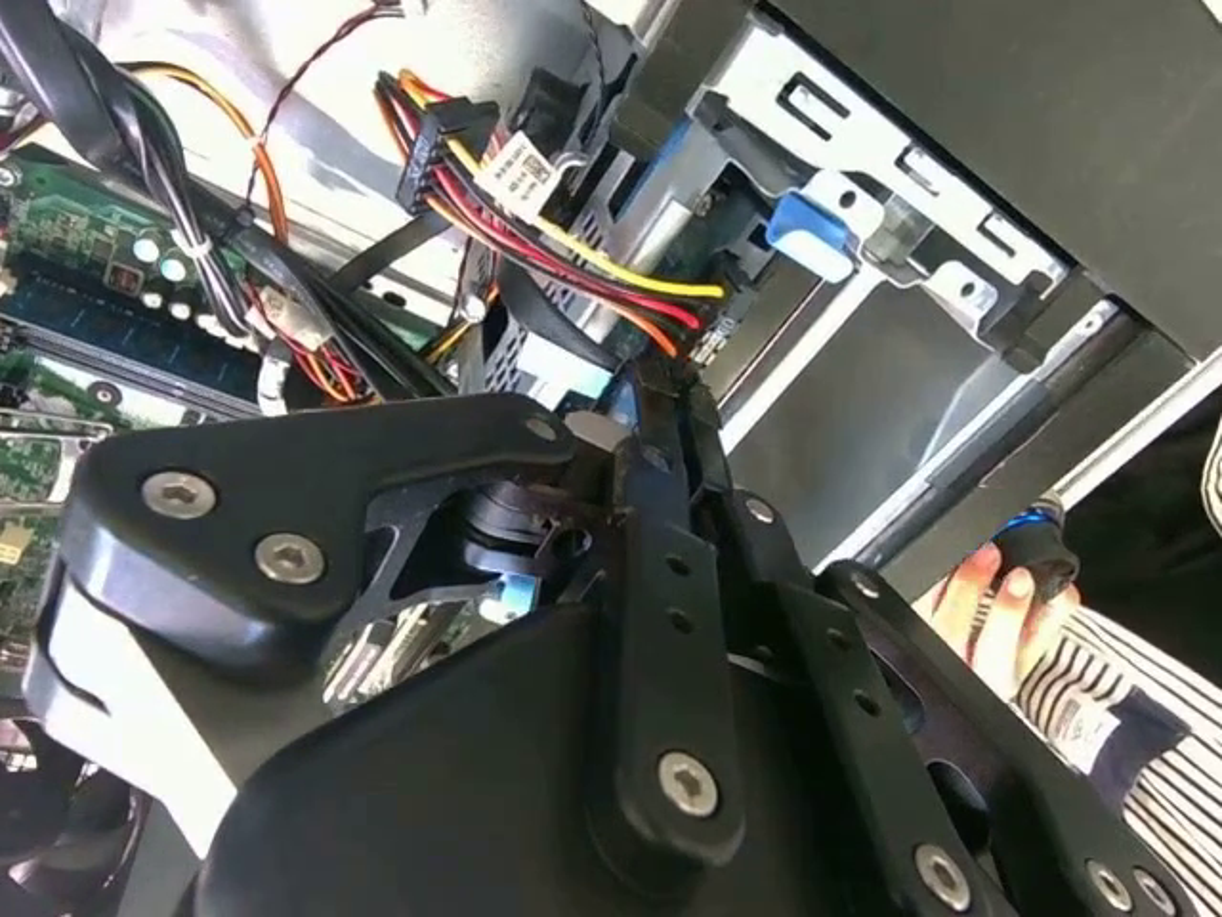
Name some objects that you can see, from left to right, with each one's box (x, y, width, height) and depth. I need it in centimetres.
black cable bundle: [0, 0, 246, 336], 15.1 cm
green circuit board: [0, 147, 199, 149], 24.9 cm
black computer fan: [0, 718, 147, 199], 30.4 cm
black cable bundle: [193, 183, 261, 218], 23.5 cm
colored wire bundle: [374, 73, 350, 282], 14.7 cm
black power connector: [395, 97, 105, 119], 13.9 cm
blue plastic latch: [766, 193, 87, 90], 13.4 cm

